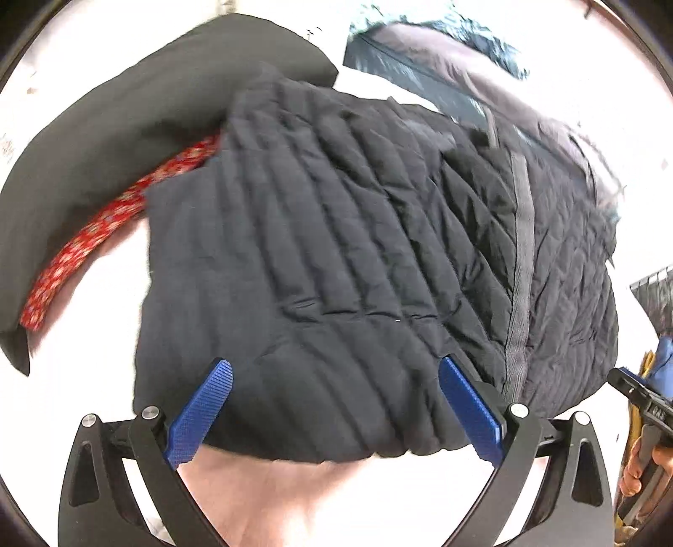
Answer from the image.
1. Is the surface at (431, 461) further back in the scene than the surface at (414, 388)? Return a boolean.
true
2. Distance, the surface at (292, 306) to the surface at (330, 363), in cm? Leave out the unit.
4.1
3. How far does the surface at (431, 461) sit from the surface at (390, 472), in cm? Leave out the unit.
3.7
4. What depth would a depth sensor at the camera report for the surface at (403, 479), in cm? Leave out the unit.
16.4
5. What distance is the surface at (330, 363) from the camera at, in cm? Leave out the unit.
14.3
